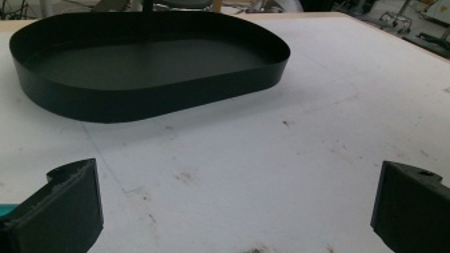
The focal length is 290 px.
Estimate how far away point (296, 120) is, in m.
0.306
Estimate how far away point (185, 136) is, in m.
0.246
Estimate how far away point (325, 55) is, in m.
0.503
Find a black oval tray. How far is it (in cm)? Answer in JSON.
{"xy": [115, 67], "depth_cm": 30.2}
